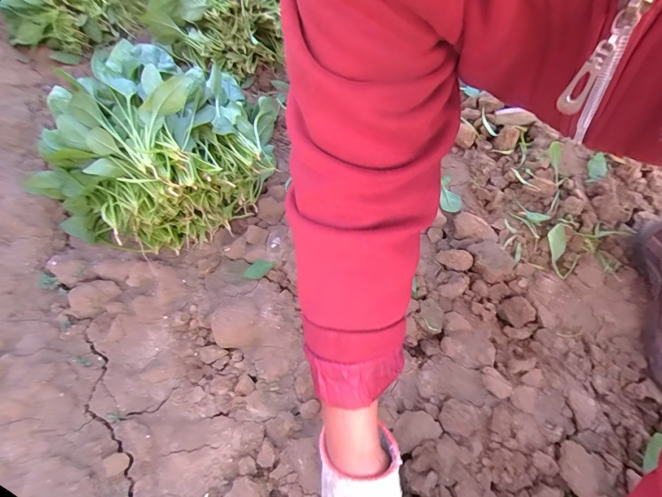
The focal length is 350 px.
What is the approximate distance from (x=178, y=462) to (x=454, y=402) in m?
0.368

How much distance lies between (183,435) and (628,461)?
0.578 meters

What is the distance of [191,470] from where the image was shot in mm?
449

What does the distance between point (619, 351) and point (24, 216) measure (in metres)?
0.934

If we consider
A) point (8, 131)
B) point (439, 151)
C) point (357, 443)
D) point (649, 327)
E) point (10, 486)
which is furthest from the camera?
point (8, 131)

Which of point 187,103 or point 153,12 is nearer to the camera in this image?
point 187,103

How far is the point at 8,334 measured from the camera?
0.471 metres

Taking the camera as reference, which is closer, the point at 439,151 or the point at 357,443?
the point at 439,151

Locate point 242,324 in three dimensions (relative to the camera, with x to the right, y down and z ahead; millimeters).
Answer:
(-125, 107, 499)

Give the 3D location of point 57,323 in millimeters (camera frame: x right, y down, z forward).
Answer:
(-390, 108, 506)

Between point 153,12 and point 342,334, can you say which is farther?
point 153,12

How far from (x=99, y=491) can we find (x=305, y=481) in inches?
9.51

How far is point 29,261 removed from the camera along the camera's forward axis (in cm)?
53.4

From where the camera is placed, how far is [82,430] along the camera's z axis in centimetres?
44.5

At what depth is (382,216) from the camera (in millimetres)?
288

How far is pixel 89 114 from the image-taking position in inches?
23.49

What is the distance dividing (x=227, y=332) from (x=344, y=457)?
0.250 metres

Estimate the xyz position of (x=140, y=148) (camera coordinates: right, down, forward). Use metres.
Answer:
(-0.262, -0.137, 0.488)

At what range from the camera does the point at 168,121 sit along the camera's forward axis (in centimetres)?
52.7

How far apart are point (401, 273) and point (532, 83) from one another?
6.56 inches

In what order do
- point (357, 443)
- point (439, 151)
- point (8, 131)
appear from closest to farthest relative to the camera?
point (439, 151) < point (357, 443) < point (8, 131)

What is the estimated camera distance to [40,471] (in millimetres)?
404

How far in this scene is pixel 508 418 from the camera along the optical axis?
461 mm
